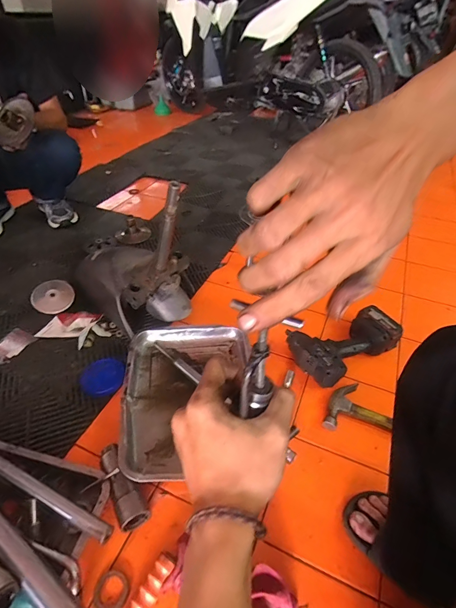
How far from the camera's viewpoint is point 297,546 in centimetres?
56.5

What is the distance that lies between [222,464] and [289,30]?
7.821 ft

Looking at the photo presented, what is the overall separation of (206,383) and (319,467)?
0.504 m

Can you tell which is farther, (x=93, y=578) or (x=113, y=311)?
(x=113, y=311)

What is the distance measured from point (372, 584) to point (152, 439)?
1.446ft

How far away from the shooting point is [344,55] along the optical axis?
1.914m

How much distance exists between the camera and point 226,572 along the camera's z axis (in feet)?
0.647

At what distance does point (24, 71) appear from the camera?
1.105 meters

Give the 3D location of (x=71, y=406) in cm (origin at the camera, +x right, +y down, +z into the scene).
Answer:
(-35.4, 23.3, 75.4)

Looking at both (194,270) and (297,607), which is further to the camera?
(194,270)

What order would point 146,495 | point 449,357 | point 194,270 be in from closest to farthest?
point 449,357 → point 146,495 → point 194,270

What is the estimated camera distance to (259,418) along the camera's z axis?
266mm

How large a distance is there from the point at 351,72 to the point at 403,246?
4.302 feet

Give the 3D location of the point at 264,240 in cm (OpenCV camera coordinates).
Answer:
(2.0, -3.6, 18.6)

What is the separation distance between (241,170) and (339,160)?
191.0 centimetres

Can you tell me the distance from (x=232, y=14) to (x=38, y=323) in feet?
7.819

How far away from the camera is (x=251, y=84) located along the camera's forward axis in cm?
211.6

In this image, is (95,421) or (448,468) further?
(95,421)

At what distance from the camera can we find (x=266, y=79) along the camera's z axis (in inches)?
79.56

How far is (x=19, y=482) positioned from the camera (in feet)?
1.838

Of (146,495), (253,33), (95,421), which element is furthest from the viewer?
(253,33)

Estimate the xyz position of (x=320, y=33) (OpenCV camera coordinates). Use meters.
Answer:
(0.511, -1.503, 1.854)

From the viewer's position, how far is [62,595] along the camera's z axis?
17.94 inches
